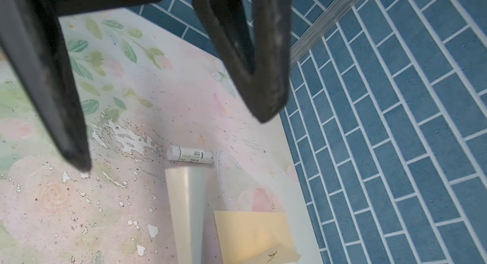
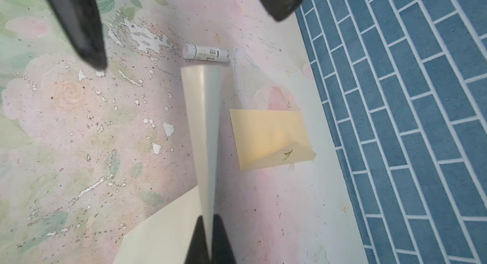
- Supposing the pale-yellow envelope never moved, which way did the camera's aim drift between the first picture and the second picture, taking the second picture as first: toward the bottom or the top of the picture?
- The top.
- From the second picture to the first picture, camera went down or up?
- Up.
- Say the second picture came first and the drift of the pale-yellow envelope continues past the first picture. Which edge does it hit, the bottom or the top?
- The bottom.
